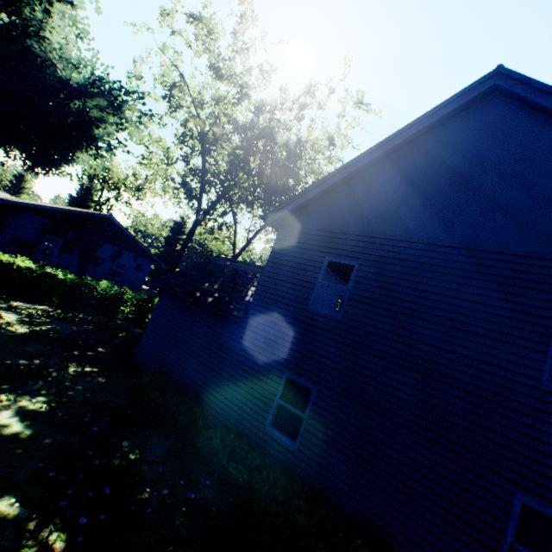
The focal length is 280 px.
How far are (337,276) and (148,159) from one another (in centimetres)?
2177

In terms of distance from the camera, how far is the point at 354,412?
21.3ft

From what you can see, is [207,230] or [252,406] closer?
[252,406]

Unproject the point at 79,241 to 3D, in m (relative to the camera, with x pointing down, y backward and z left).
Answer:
(-2.67, -21.12, 15.02)

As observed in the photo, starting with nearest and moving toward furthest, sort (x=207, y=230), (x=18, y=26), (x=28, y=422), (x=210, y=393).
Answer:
1. (x=28, y=422)
2. (x=210, y=393)
3. (x=18, y=26)
4. (x=207, y=230)

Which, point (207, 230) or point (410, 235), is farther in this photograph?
point (207, 230)

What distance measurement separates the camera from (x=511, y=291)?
562 cm

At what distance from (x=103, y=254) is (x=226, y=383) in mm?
19417

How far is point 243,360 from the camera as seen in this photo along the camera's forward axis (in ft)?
28.3

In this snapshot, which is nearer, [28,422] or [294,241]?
[28,422]

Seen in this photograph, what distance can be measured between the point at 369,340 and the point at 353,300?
3.62 feet

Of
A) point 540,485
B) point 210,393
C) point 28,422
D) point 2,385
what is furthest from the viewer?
point 210,393

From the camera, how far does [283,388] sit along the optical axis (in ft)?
25.1

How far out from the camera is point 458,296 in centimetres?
610

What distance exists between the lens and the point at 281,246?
9.24 metres

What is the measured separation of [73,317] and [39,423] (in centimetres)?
1039

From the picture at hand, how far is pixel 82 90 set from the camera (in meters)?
19.6

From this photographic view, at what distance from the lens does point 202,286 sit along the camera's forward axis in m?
11.3

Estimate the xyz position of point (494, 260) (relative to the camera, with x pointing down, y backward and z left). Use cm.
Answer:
(-34, -595, -471)

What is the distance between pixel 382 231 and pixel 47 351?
11649 millimetres

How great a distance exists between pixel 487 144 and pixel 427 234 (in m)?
2.61

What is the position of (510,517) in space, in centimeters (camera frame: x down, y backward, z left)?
(410, -470, -398)

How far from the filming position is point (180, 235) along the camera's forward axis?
52.7 metres
